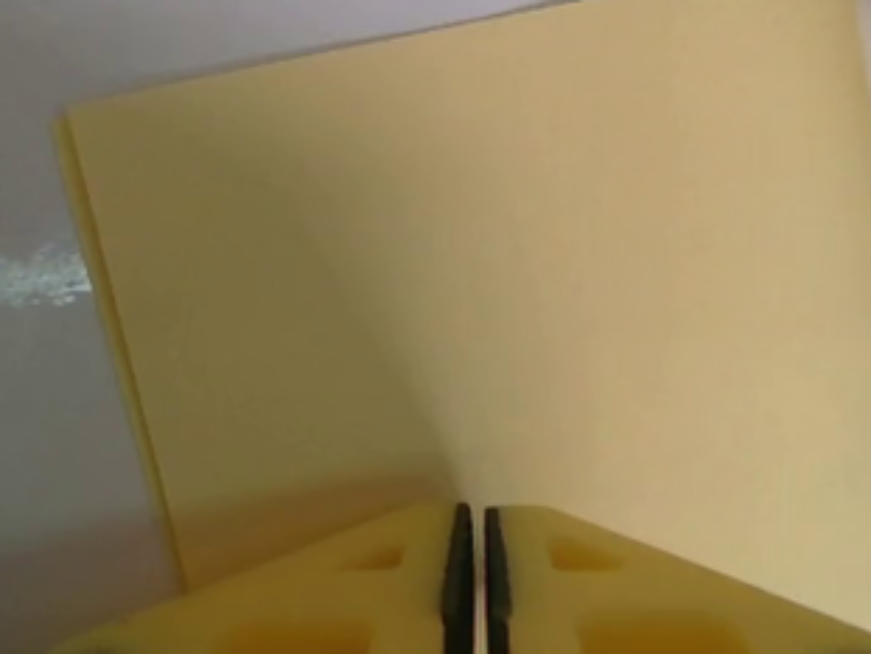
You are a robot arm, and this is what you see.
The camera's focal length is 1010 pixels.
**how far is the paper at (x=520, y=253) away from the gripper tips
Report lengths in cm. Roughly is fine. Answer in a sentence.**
The gap from the gripper tips to the paper at (x=520, y=253) is around 3 centimeters.

